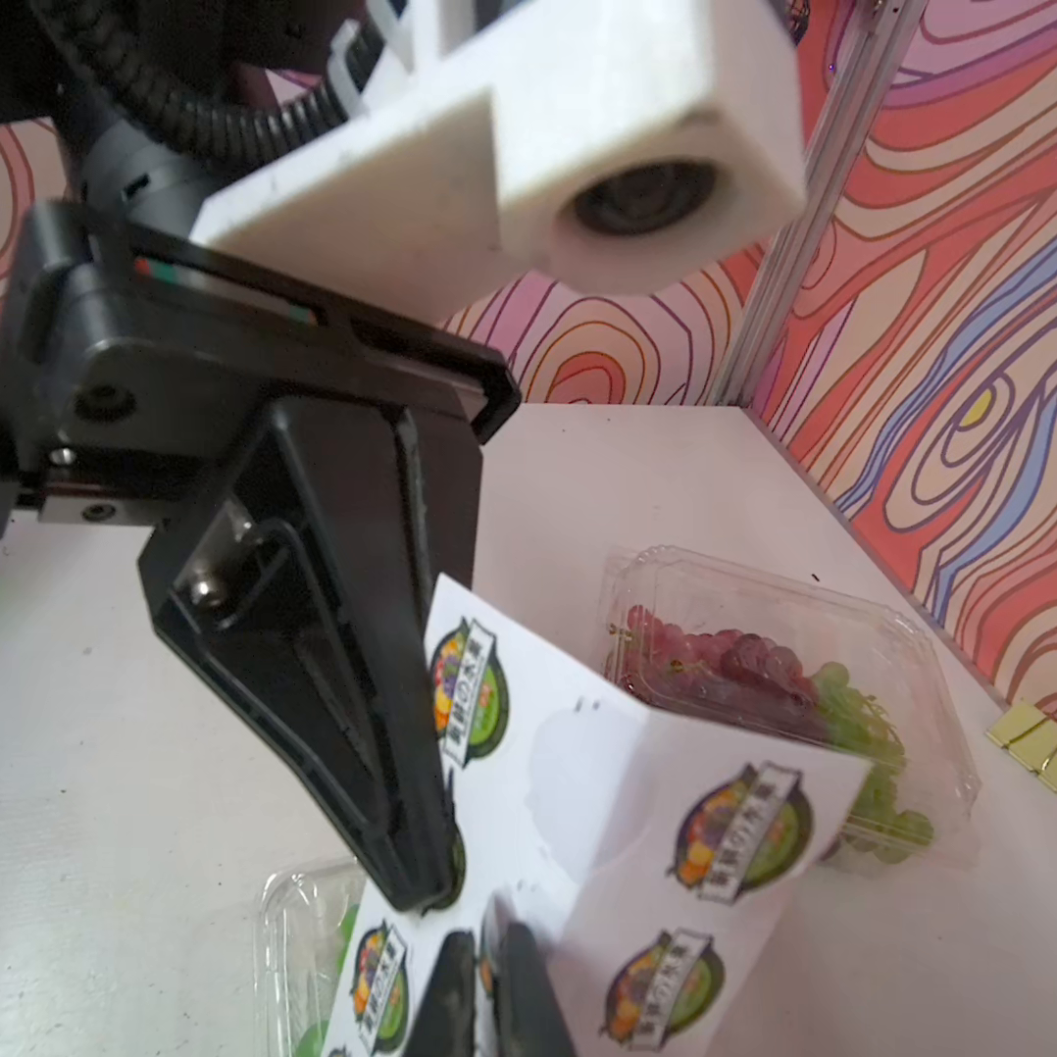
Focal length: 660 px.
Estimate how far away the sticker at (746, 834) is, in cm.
8.7
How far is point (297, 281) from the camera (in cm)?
12.1
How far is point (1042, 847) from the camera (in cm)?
42.0
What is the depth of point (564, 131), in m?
0.073
